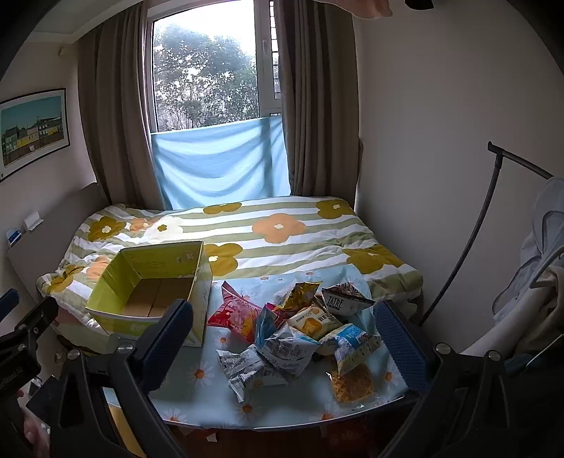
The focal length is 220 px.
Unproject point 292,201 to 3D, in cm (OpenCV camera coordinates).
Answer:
(7.0, -26.0, 143.5)

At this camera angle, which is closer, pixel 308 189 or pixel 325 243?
pixel 325 243

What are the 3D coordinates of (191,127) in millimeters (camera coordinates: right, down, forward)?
(-698, -880, 1414)

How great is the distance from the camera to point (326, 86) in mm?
1191

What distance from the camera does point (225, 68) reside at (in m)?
1.20

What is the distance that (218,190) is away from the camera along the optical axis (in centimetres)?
169.1

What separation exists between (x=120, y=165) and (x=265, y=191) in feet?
4.12

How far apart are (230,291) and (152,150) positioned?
1.49 meters

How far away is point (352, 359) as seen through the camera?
313 mm

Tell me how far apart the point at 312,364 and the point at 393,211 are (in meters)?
0.99

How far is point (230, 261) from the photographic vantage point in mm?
980

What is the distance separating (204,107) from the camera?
1348 mm

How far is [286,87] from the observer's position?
3.812 feet

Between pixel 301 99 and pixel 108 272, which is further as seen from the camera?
pixel 301 99

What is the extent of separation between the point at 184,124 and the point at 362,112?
4.327 ft

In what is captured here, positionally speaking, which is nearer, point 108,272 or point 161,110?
point 108,272

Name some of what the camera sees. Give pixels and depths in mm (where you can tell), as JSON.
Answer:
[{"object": "small table", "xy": [197, 405], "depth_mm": 300}, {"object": "bed", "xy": [282, 226], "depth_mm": 1203}, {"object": "open yellow-green box", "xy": [116, 310]}]

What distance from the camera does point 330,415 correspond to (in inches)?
10.86
